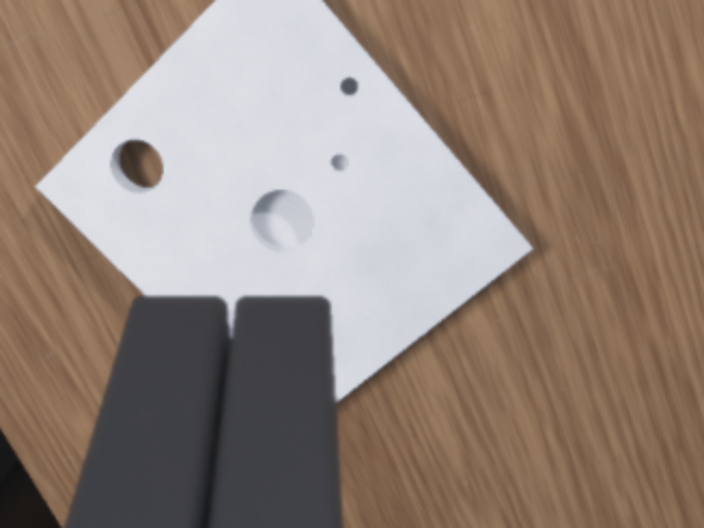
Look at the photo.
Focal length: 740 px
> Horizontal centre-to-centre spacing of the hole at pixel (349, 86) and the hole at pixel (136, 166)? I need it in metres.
0.079
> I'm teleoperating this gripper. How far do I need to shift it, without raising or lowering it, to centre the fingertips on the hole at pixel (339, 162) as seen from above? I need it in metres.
0.012
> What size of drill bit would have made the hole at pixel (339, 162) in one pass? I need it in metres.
0.006
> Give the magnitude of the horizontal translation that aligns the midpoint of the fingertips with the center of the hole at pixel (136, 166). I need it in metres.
0.059
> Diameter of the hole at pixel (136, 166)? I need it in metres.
0.019
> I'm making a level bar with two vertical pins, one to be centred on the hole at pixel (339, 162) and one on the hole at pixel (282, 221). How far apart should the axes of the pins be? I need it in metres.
0.029
